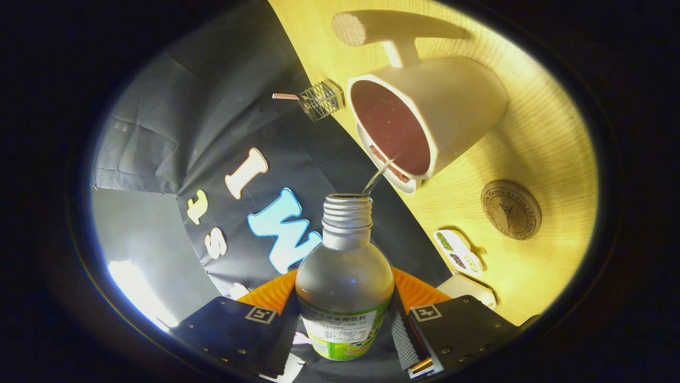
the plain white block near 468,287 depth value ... 29.6 cm.
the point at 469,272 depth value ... 31.9 cm.
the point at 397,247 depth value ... 60.1 cm.
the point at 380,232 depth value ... 61.7 cm.
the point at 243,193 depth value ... 74.3 cm.
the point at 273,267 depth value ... 68.1 cm.
